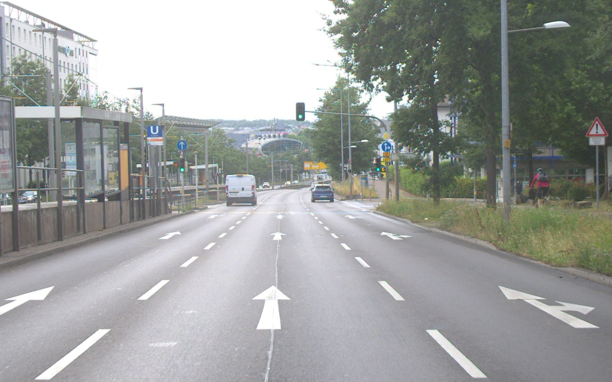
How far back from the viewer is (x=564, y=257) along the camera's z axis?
21487 mm

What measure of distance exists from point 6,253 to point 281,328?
1131 cm

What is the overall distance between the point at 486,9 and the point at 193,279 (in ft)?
55.0

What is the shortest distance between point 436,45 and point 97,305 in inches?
949

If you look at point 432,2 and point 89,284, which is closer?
point 89,284

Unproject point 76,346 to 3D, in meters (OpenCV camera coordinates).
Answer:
(-2.14, 1.44, 10.90)

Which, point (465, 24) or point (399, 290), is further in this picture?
point (465, 24)

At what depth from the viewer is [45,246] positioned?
25122mm

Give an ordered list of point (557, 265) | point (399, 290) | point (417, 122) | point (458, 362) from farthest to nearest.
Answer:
point (417, 122) → point (557, 265) → point (399, 290) → point (458, 362)

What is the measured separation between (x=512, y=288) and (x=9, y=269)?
8.51m

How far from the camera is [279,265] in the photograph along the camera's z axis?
21.1 m

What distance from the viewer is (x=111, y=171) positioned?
3503 centimetres

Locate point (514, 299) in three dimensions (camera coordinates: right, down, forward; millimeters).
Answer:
(2711, 1403, 15199)

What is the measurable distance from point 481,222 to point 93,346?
939 inches

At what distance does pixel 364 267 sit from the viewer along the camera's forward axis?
2073cm

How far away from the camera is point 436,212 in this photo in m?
45.7

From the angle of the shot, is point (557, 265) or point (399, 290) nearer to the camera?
point (399, 290)

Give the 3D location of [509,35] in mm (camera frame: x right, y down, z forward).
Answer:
(5682, -4316, 32688)

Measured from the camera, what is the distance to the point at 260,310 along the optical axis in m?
13.8

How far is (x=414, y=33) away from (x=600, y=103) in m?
17.4

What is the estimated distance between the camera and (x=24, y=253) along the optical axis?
889 inches

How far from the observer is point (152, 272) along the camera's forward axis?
63.4 feet

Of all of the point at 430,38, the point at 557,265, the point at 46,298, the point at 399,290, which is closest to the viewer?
the point at 46,298
